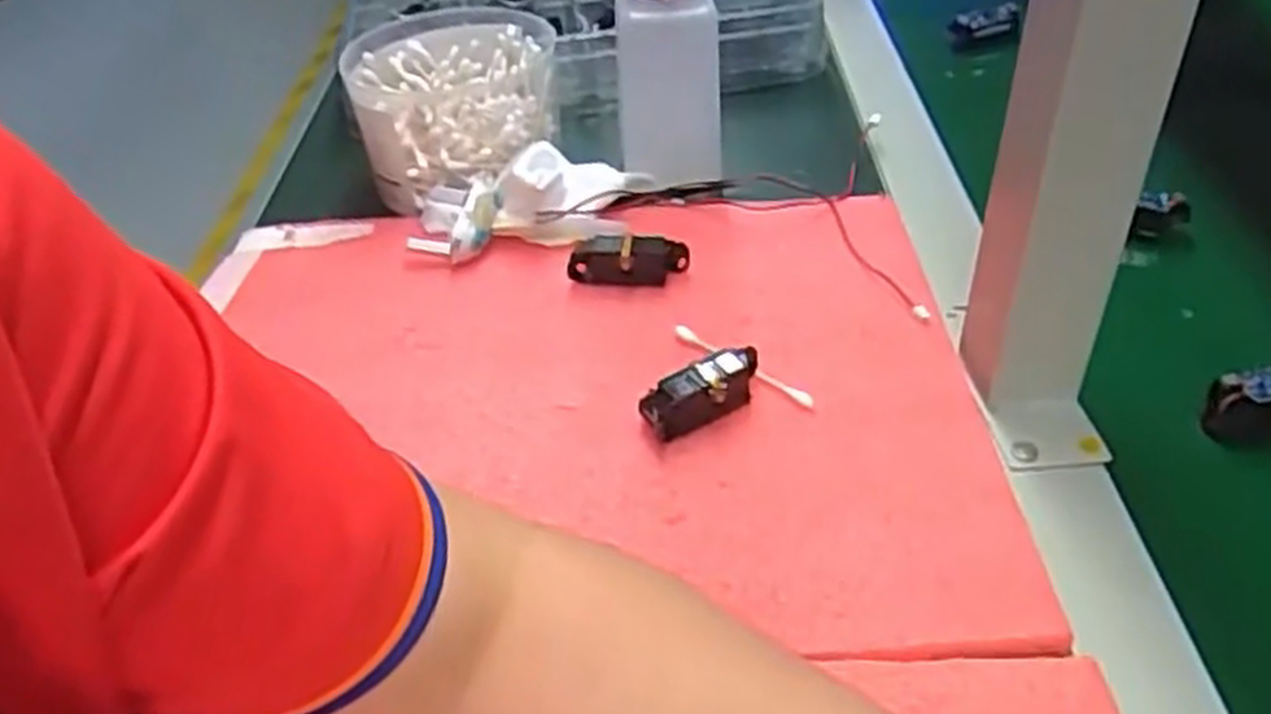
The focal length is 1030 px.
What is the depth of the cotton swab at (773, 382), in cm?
44.3
